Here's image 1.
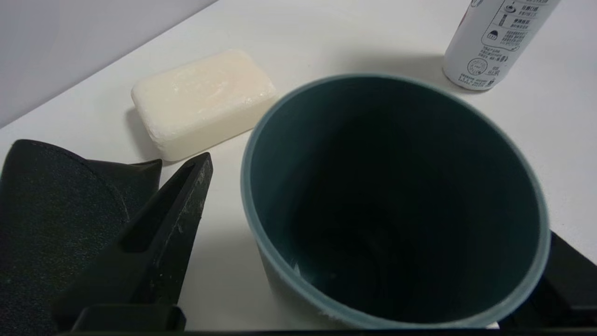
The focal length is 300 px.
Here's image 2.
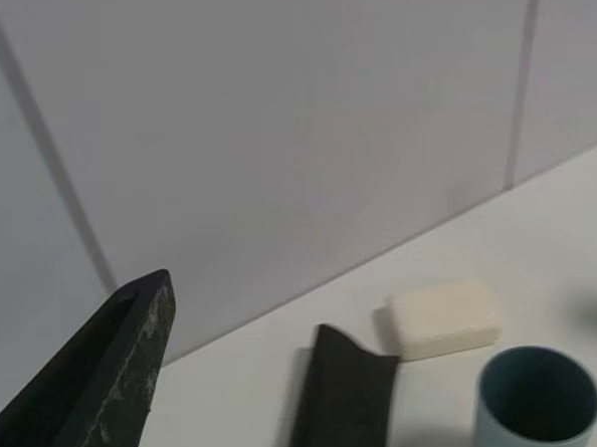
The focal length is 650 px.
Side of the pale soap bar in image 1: left.
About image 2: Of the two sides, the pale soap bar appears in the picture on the right.
